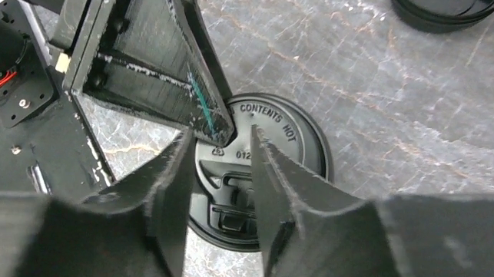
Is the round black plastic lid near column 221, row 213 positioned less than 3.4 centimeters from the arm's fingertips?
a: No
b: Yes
a

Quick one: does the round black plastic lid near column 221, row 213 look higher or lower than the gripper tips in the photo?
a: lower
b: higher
a

